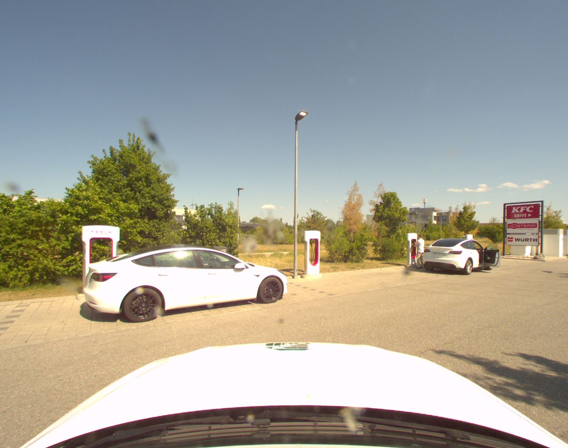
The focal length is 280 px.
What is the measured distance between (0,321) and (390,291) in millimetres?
8950

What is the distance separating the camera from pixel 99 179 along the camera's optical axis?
1199 centimetres

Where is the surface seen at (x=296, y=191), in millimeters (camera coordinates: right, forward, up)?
(462, 10603, 1225)

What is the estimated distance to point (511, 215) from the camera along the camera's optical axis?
22.2 metres

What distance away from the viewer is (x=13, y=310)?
18.9ft

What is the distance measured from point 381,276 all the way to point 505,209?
59.9 ft

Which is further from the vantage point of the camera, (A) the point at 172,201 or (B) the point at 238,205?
(B) the point at 238,205

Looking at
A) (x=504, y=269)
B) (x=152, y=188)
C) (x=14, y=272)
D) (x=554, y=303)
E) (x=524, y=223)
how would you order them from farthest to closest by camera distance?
(x=524, y=223)
(x=504, y=269)
(x=152, y=188)
(x=14, y=272)
(x=554, y=303)

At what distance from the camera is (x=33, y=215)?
773 cm

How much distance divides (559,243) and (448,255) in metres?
17.7

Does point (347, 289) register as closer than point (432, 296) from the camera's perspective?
No

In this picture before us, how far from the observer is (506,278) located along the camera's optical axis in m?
10.7

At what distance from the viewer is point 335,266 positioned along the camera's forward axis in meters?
13.2

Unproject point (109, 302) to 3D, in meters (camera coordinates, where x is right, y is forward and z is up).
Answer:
(-3.21, 4.99, -1.42)

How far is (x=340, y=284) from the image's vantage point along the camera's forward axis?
932 cm

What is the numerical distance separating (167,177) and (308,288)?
359 inches

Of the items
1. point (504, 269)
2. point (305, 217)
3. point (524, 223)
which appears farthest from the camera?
point (305, 217)

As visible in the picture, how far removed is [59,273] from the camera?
8124mm

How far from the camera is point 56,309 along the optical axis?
19.4 feet

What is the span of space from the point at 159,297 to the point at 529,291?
33.4 ft

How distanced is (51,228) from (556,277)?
1848cm

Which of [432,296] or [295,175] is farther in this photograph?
[295,175]

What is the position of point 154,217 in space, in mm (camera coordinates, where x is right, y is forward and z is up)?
(-6158, 13151, 291)
